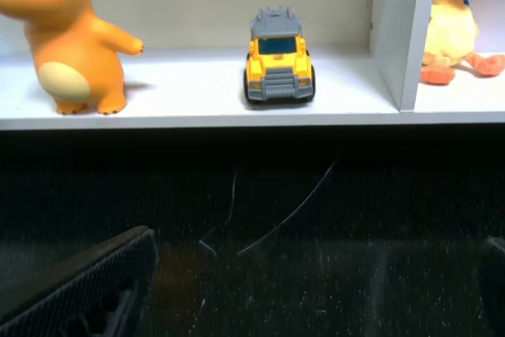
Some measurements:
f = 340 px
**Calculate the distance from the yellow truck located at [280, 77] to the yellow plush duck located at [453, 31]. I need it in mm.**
187 mm.

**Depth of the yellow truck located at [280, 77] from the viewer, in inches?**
11.1 in.

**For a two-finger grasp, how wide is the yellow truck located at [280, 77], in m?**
0.053 m.

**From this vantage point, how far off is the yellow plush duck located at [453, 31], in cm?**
33.4 cm.

